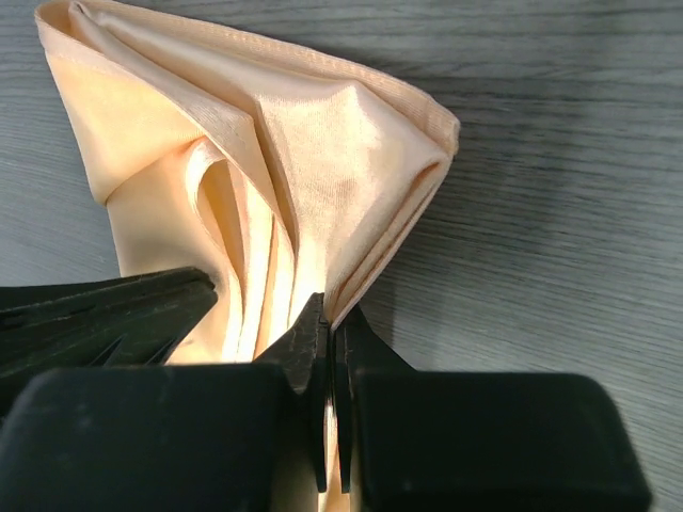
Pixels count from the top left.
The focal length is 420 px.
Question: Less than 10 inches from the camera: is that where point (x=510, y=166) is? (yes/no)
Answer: yes

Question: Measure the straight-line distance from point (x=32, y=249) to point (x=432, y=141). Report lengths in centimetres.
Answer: about 29.3 centimetres

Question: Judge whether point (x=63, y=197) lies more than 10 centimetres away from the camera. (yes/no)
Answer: yes

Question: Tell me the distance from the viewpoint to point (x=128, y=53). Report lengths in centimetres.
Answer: about 13.1 centimetres

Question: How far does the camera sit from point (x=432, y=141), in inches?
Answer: about 4.3 inches

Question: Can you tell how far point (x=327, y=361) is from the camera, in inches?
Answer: about 3.7 inches

